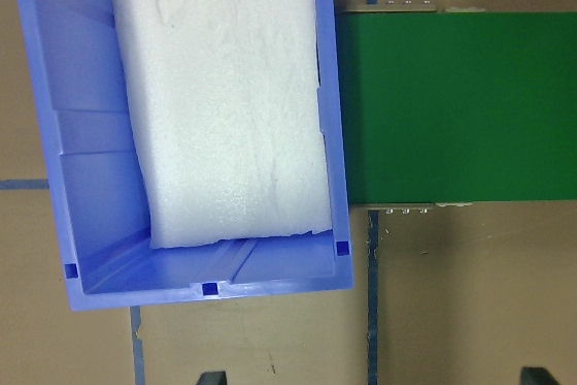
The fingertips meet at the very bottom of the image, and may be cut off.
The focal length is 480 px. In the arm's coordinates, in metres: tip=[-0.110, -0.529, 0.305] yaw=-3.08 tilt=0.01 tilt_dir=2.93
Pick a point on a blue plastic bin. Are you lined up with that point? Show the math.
Blue plastic bin: at (113, 269)
Where the gripper would land: (348, 263)
Gap right in the picture ≈ -0.181 m
Gap up in the picture ≈ -0.011 m
Picture right, in the arm's axes = (cos(yaw), sin(yaw)) = (cos(-3.08), sin(-3.08)) = (-0.998, -0.062)
Picture up, in the arm's axes = (-sin(yaw), cos(yaw)) = (0.062, -0.998)
Move = gap right * picture right + gap up * picture up = -0.181 * (-0.998, -0.062) + (-0.011) * (0.062, -0.998) = (0.180, 0.022) m
New position = tip + move = (-0.110, -0.529) + (0.180, 0.022) = (0.070, -0.507) m
Distance to move = sqrt(0.180^2 + 0.022^2) = 0.181 m
Lined up (within 0.02 m)? 0.181 >= 0.02, so no
